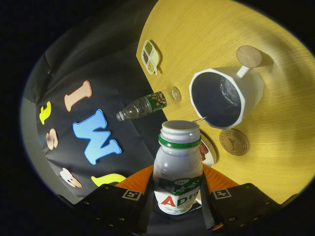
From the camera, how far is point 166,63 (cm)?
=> I'd say 33.4 centimetres.
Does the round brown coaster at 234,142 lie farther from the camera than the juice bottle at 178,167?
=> Yes.
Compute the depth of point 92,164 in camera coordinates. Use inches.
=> Looks like 23.5 inches.
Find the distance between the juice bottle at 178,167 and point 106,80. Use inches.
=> roughly 34.0 inches
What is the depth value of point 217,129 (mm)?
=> It's about 275 millimetres away.
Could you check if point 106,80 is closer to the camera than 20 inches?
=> No.
